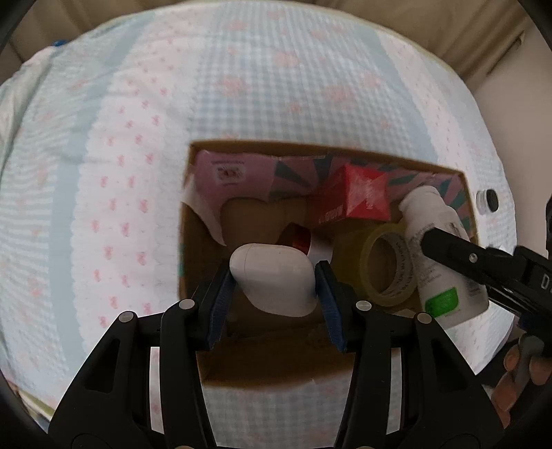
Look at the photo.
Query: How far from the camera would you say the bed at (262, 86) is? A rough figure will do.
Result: 278 millimetres or so.
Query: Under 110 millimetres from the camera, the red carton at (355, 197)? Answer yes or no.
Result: No
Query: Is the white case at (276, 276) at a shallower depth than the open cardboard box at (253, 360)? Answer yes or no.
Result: Yes
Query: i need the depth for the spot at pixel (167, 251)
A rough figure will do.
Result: Around 208 millimetres.
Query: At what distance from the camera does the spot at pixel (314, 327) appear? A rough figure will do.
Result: Roughly 200 millimetres from the viewpoint.
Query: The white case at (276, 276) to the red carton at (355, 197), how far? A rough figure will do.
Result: Roughly 86 millimetres.
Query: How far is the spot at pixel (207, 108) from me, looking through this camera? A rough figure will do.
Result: Estimated at 256 millimetres.
